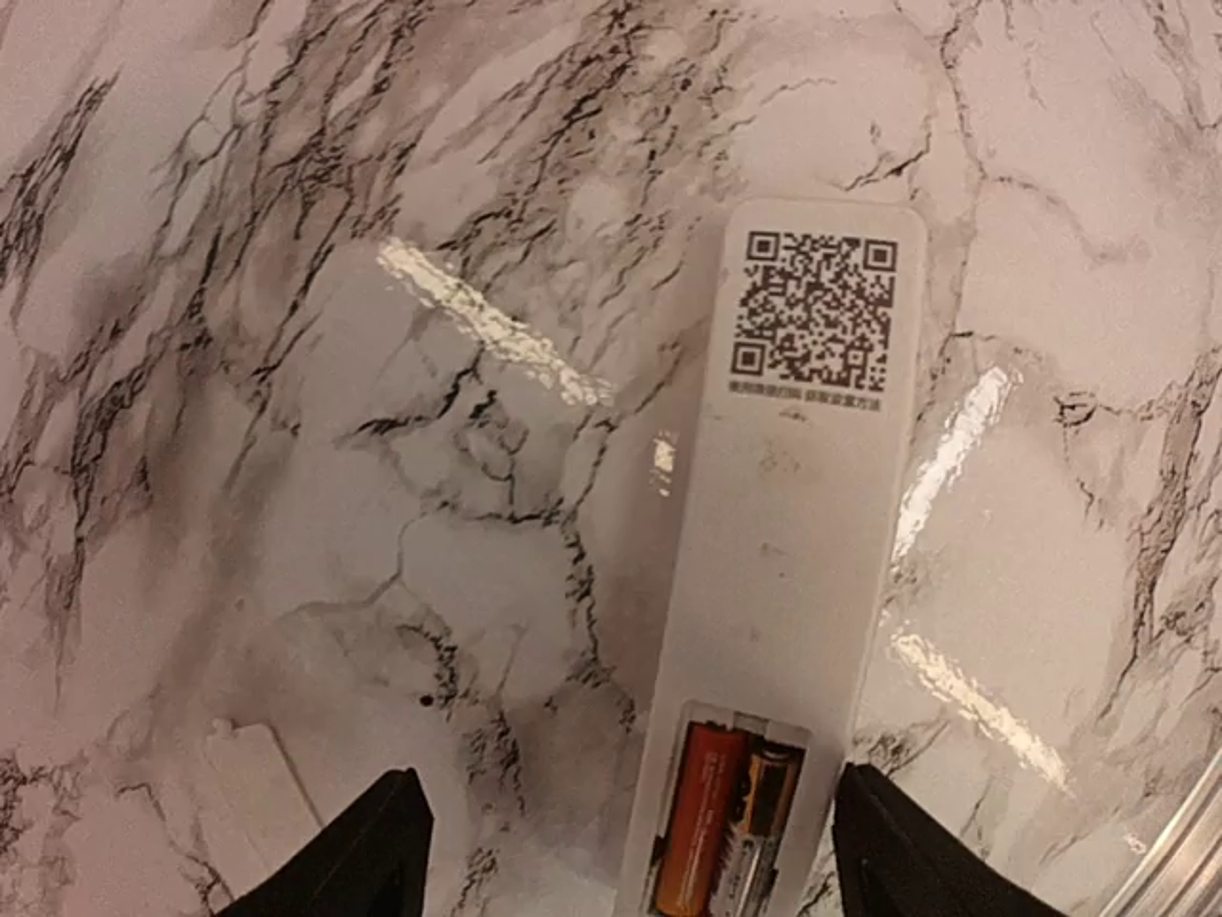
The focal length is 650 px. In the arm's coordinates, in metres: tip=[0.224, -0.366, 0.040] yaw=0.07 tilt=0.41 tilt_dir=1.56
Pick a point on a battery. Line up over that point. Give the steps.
Battery: pixel (715, 753)
Going straight down, the gripper lands at: (624, 730)
Offset right in the image ~ 0.016 m
Offset up in the image ~ 0.002 m
Image right, in the arm's axes = (cos(yaw), sin(yaw)) = (cos(0.07), sin(0.07)) = (0.998, 0.070)
Image up, in the arm's axes = (-sin(yaw), cos(yaw)) = (-0.070, 0.998)
Move = offset right * image right + offset up * image up = 0.016 * (0.998, 0.070) + 0.002 * (-0.070, 0.998) = (0.016, 0.003) m
New position = tip + move = (0.224, -0.366) + (0.016, 0.003) = (0.240, -0.363) m
Length of the move = sqrt(0.016**2 + 0.003**2) = 0.016 m
Lined up already (within 0.02 m)? 0.016 < 0.02, so yes
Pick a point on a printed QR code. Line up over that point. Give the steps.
Printed QR code: pixel (812, 325)
Going straight down, the gripper lands at: (624, 730)
Offset right in the image ~ 0.033 m
Offset up in the image ~ 0.077 m
Image right, in the arm's axes = (cos(yaw), sin(yaw)) = (cos(0.07), sin(0.07)) = (0.998, 0.070)
Image up, in the arm's axes = (-sin(yaw), cos(yaw)) = (-0.070, 0.998)
Move = offset right * image right + offset up * image up = 0.033 * (0.998, 0.070) + 0.077 * (-0.070, 0.998) = (0.028, 0.079) m
New position = tip + move = (0.224, -0.366) + (0.028, 0.079) = (0.252, -0.287) m
Length of the move = sqrt(0.028**2 + 0.079**2) = 0.084 m
Lined up already (within 0.02 m)? 0.084 >= 0.02, so no
